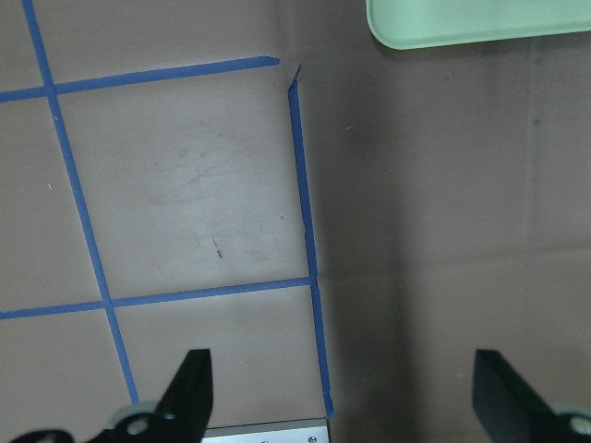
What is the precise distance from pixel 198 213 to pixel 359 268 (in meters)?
0.19

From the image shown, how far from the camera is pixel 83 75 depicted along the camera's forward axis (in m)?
0.43

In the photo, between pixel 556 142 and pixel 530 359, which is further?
pixel 530 359

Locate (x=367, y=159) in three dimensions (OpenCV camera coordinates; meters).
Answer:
(0.069, -0.066, 0.460)

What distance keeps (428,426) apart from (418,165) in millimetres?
351

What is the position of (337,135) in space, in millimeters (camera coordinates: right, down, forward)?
(36, -90, 452)

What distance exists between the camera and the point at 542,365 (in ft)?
1.78

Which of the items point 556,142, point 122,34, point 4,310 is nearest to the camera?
point 122,34

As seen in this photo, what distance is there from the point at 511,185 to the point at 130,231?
422 millimetres

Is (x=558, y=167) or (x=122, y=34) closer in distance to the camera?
(x=122, y=34)

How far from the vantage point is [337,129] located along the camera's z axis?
1.478ft

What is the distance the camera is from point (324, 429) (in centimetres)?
55.9

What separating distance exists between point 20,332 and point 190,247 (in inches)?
9.47

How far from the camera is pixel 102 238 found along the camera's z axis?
0.48m

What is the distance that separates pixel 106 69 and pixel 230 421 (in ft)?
1.46

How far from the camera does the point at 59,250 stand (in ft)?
1.60

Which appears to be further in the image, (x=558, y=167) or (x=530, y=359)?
(x=530, y=359)

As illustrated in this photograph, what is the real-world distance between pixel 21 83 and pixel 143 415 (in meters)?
0.45

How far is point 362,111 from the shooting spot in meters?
0.45

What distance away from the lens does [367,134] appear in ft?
1.48

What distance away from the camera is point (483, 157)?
0.46 metres

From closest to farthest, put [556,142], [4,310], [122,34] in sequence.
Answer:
[122,34], [556,142], [4,310]

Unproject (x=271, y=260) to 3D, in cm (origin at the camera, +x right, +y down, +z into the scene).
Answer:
(-3.7, 4.5, 49.4)
